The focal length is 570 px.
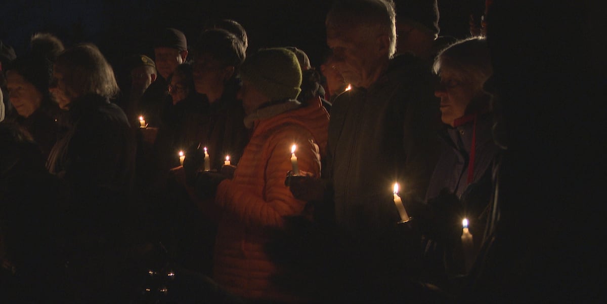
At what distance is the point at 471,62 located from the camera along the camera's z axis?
106 inches

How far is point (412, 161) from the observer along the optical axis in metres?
2.95

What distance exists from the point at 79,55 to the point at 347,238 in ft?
8.86

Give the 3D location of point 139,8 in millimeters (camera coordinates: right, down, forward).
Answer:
(-3425, -3002, 11859)

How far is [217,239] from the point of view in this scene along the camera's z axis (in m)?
3.51

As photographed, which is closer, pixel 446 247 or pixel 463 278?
pixel 463 278

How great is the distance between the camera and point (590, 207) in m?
1.19

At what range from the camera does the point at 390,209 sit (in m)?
2.79

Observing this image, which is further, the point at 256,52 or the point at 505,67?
the point at 256,52

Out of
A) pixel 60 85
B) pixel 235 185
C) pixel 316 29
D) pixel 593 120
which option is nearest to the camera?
pixel 593 120

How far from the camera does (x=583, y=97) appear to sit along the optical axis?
1.21 meters

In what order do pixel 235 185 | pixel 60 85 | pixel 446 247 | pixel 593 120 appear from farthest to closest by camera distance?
pixel 60 85
pixel 235 185
pixel 446 247
pixel 593 120

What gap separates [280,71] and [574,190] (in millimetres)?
2468

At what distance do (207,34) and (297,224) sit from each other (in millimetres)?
2638

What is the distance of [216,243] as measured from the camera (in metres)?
3.51

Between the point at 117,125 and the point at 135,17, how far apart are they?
8.70m

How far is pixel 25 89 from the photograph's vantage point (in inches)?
201

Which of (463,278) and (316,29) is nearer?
(463,278)

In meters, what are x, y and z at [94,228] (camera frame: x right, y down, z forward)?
(-1.36, 0.50, 3.69)

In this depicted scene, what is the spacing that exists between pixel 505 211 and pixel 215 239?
274 cm

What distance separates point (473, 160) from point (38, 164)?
2638 mm

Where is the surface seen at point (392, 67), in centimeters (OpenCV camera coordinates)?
(51, -48, 322)

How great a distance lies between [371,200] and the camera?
3.01m
